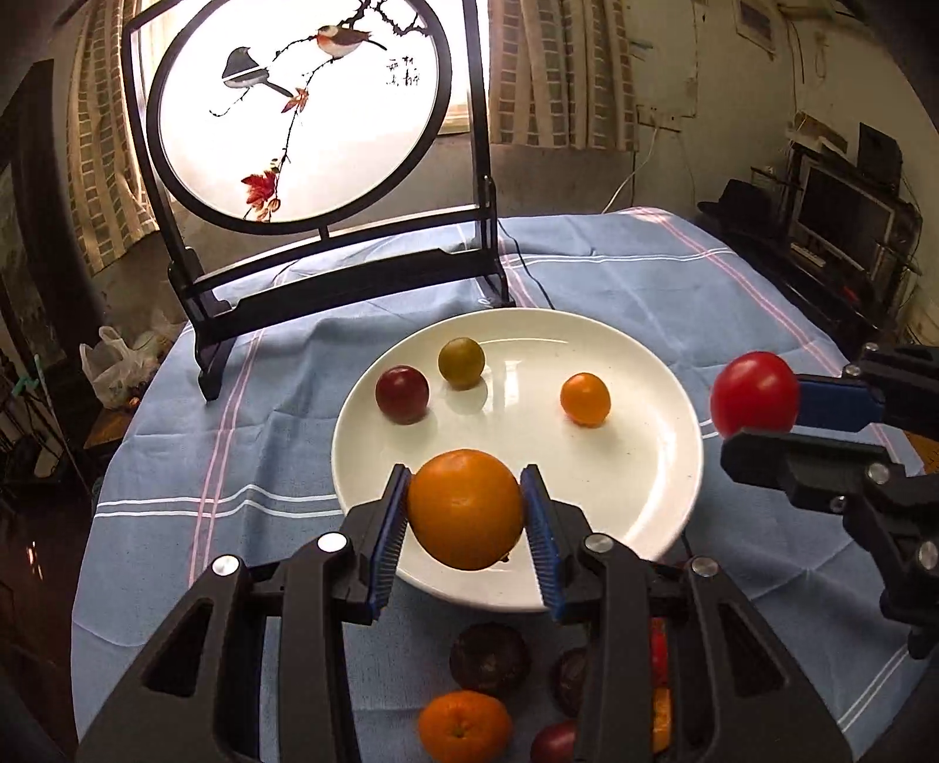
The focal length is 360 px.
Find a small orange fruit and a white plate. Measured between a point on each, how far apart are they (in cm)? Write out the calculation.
Small orange fruit: pixel (585, 395), depth ≈ 24.3 cm
White plate: pixel (631, 472), depth ≈ 22.3 cm
Offset across the image ≈ 6.0 cm
Depth offset = 24.3 − 22.3 = 2.0 cm
Total distance = √(offset across the image² + depth offset²) = √(6.0² + 2.0²) = 6.3 cm
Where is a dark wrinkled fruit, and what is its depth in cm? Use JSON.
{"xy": [490, 658], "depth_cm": 14.2}
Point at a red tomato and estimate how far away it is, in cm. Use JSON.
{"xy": [755, 393], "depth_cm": 7.3}
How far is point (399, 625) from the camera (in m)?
0.170
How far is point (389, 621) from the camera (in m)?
0.172
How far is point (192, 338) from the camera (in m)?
0.398
